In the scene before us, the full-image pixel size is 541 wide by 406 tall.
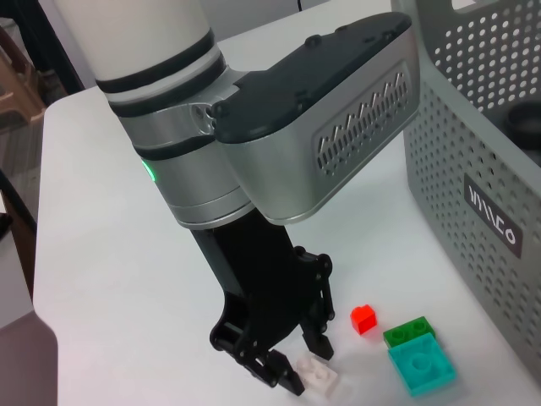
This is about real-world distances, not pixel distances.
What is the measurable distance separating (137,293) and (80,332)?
0.180 feet

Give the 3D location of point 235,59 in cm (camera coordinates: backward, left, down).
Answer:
(-72.8, 5.7, -20.7)

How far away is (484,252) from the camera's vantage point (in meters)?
0.316

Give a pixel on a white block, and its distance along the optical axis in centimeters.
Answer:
(317, 372), 35.8 centimeters

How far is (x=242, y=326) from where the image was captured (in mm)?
287

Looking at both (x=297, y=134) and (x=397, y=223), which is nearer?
(x=297, y=134)

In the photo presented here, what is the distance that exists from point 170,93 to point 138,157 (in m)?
0.411

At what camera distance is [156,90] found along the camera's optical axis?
0.708ft

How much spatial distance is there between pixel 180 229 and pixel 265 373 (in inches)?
8.70

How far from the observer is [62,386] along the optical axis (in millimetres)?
404

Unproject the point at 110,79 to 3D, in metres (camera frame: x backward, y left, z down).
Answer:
(-0.216, 0.069, -0.053)

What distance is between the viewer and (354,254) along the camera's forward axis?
425 millimetres

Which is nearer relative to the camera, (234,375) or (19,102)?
(234,375)

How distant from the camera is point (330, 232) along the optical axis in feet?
1.476

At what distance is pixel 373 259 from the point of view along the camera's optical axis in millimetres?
417

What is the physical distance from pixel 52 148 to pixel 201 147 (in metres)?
0.517

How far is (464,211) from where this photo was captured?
324mm

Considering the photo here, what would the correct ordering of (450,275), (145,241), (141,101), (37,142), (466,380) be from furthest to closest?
(37,142) → (145,241) → (450,275) → (466,380) → (141,101)
